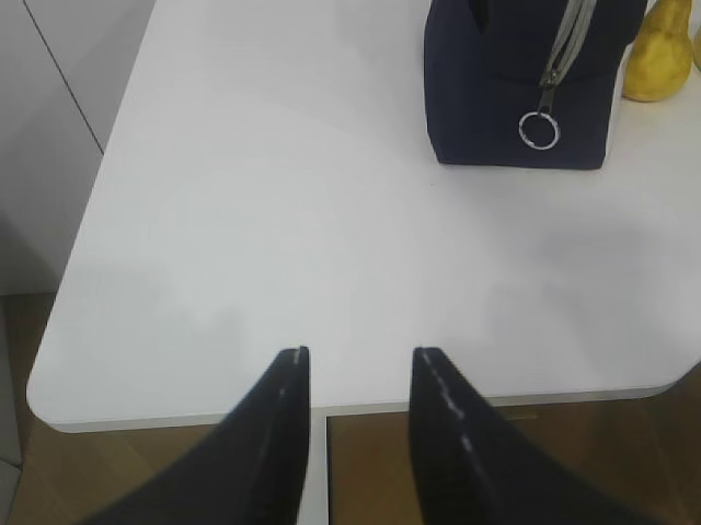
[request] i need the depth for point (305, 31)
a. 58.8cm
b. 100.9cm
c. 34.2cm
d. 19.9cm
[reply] a.
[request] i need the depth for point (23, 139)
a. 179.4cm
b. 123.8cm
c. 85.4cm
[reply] c.
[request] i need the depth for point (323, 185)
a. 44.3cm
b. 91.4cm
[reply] a.
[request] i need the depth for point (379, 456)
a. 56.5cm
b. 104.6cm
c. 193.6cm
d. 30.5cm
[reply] b.
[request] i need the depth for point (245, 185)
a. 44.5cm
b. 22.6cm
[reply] a.
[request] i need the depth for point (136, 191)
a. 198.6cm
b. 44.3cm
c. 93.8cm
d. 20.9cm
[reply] b.
